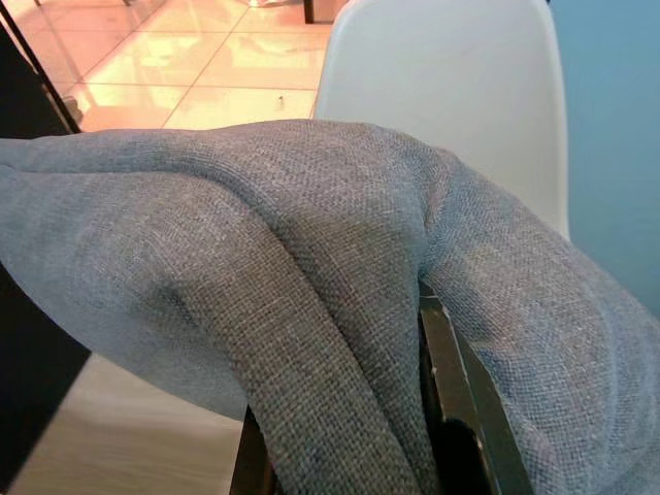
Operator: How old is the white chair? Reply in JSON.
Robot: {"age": null, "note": "The chair's age can't be told from the photo."}
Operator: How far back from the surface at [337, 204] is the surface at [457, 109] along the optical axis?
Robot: about 0.331 m
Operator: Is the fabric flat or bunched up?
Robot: The fabric is bunched up and draped in folds.
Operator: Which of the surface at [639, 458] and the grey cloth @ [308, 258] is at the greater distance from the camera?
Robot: the surface at [639, 458]
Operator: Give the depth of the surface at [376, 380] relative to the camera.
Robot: about 0.066 m
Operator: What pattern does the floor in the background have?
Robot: It has a grid of large, shiny square tiles with visible joint lines.
